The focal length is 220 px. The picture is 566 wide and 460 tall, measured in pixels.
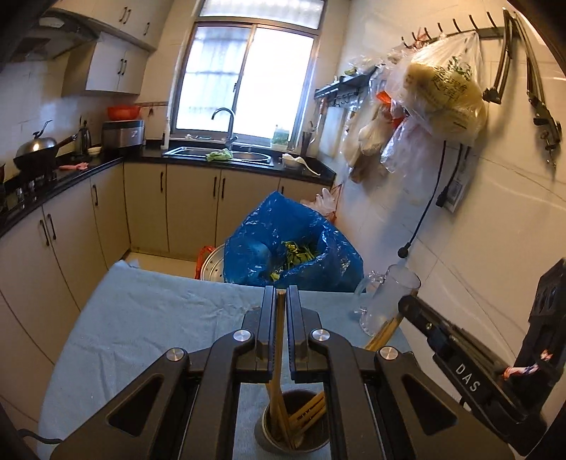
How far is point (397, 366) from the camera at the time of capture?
5.7cm

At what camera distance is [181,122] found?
1.62 metres

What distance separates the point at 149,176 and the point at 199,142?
581mm

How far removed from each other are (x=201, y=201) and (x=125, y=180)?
23.54 inches

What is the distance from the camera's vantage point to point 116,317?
0.30 meters

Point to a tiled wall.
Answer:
(478,230)

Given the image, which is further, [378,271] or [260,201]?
[260,201]

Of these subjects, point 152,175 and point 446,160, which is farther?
point 152,175

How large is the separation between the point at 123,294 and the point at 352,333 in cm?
48.8

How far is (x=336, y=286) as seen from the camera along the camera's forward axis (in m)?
0.61

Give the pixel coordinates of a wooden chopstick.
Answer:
(278, 340)

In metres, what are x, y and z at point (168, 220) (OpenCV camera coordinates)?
(-0.786, -0.107, 1.369)

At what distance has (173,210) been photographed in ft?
4.38

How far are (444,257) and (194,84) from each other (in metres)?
2.10

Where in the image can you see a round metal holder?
(269, 437)

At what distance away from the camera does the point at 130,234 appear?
1.39 metres

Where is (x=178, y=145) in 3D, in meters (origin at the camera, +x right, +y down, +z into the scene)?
(-0.841, -0.737, 1.524)

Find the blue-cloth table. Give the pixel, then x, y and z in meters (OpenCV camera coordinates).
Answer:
(142, 318), at (-0.260, 0.154, 0.323)

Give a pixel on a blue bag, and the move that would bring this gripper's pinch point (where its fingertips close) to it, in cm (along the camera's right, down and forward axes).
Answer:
(294, 241), offset (4.4, -1.7, 64.9)

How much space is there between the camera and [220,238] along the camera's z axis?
1.46m

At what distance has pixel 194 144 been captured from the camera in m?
1.58

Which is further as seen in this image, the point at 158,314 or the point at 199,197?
the point at 199,197
